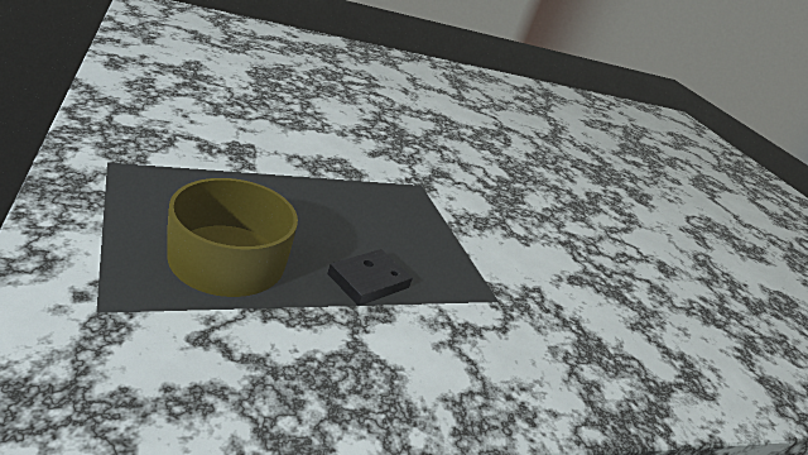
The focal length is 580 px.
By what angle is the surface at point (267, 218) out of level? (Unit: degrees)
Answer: 88 degrees
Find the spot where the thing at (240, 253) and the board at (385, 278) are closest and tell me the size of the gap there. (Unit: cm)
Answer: 3.7 cm
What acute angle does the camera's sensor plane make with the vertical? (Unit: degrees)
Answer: 31 degrees
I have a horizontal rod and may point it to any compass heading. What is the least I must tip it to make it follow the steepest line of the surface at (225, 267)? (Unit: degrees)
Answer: 88 degrees
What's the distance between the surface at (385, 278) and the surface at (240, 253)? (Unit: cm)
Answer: 13.7 cm
